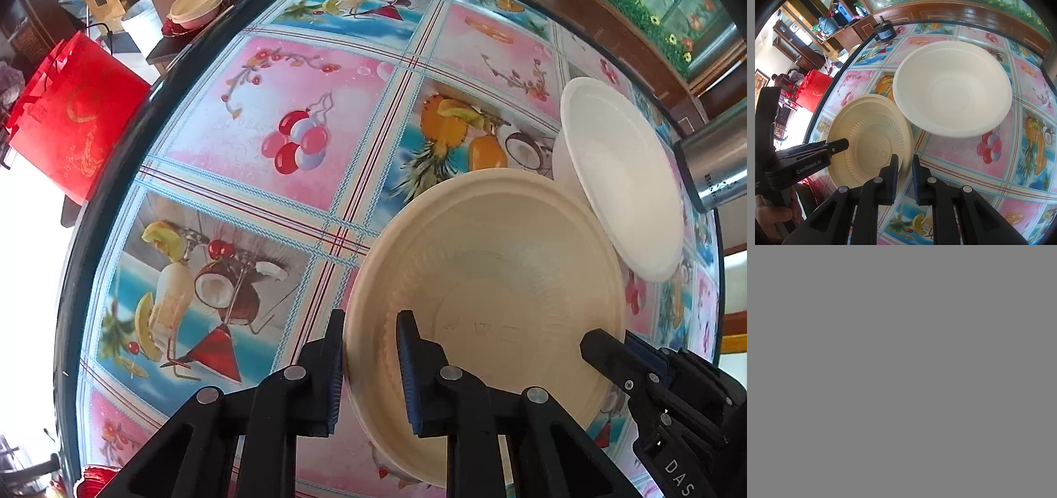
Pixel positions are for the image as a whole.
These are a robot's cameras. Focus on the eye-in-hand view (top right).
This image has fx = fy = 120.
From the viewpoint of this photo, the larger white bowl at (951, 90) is 16.6 cm away.
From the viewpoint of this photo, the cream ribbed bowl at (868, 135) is 18.0 cm away.
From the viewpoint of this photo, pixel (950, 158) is 13.9 cm away.
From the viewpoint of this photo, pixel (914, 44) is 23.8 cm away.
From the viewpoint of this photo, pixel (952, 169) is 13.4 cm away.
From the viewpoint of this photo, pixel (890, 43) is 27.1 cm away.
